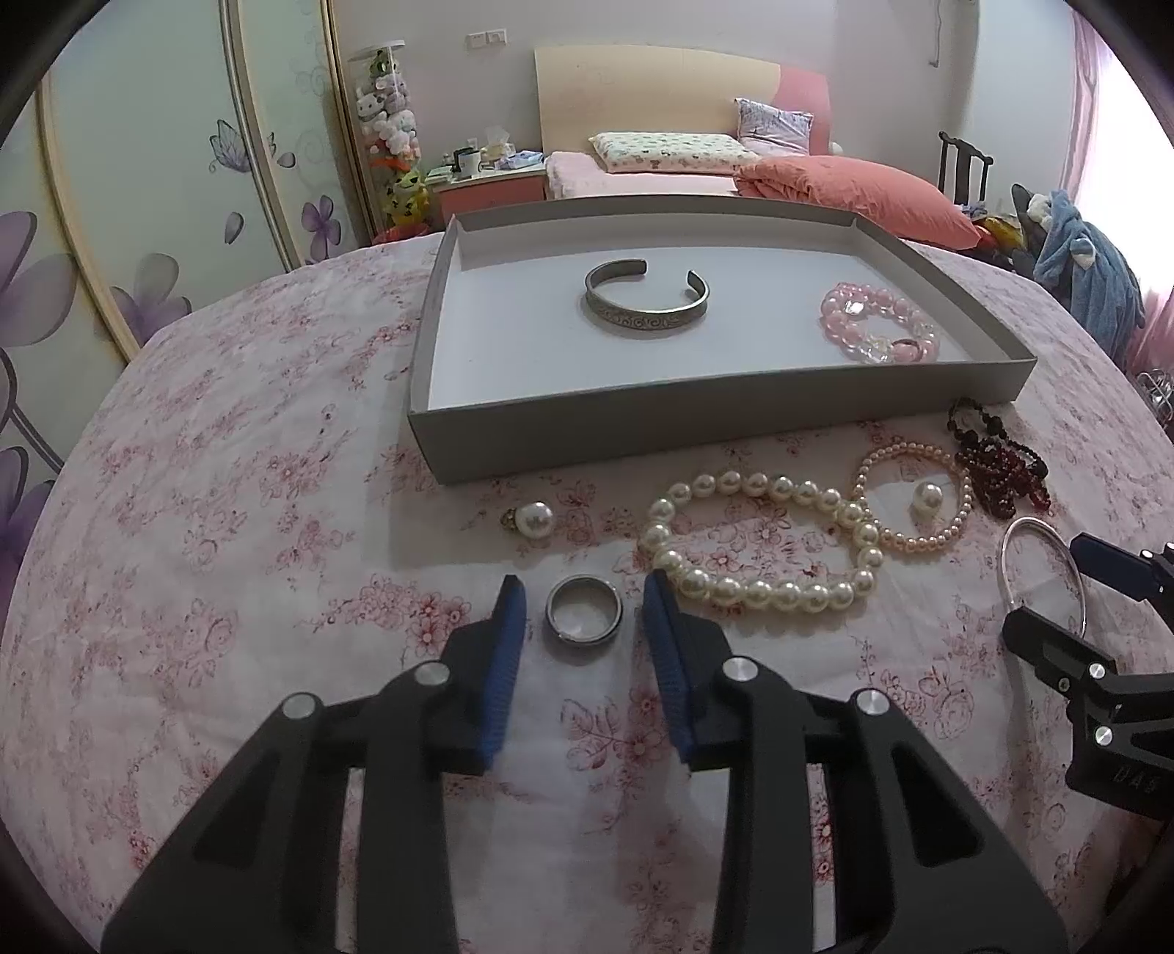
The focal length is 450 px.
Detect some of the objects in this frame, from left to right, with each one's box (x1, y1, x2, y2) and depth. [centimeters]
1. pearl earring: [501, 501, 555, 540], 13.7 cm
2. silver ring: [545, 575, 623, 647], 12.1 cm
3. white pearl bracelet: [639, 470, 884, 613], 13.4 cm
4. pink pillow: [734, 156, 981, 250], 86.1 cm
5. pink crystal bracelet: [820, 283, 939, 364], 21.9 cm
6. small pink pearl bracelet: [849, 441, 974, 553], 13.1 cm
7. pearl earring: [912, 480, 944, 517], 13.5 cm

